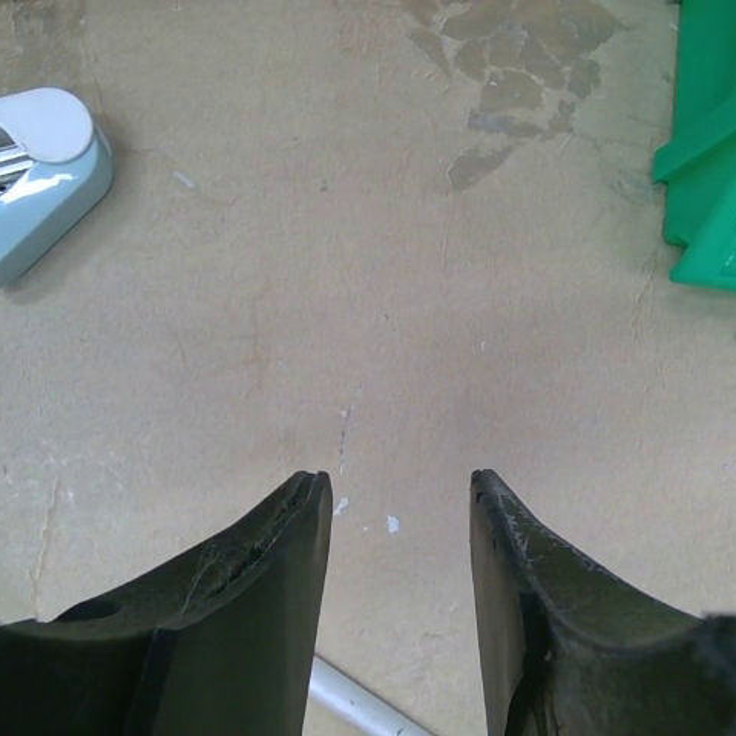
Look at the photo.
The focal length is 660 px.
Prompt: Please report the left/right offset of the stapler seen at [14, 149] from the gripper.
Options: 13.4 cm left | 13.4 cm right
Response: 13.4 cm left

Prompt: Estimate how much forward motion is left before the fingertips draw level with the stapler seen at [14, 149].
Options: 25.7 cm | 12.4 cm
Response: 12.4 cm

